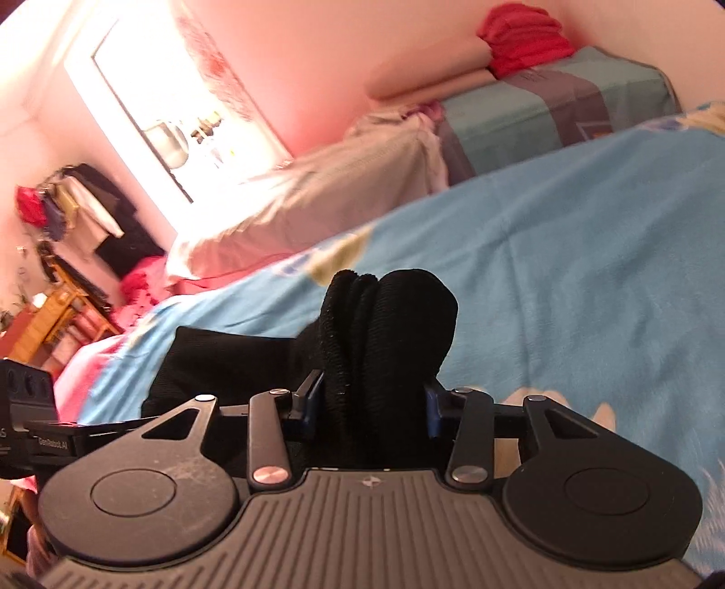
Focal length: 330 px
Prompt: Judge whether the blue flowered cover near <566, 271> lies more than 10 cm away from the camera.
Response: Yep

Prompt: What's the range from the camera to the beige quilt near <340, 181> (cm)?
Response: 84.6

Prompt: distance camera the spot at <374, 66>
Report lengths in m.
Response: 1.139

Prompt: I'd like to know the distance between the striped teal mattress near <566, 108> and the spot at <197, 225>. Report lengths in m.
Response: 1.295

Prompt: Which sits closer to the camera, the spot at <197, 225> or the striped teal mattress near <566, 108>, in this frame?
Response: striped teal mattress near <566, 108>

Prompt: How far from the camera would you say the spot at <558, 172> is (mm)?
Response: 316

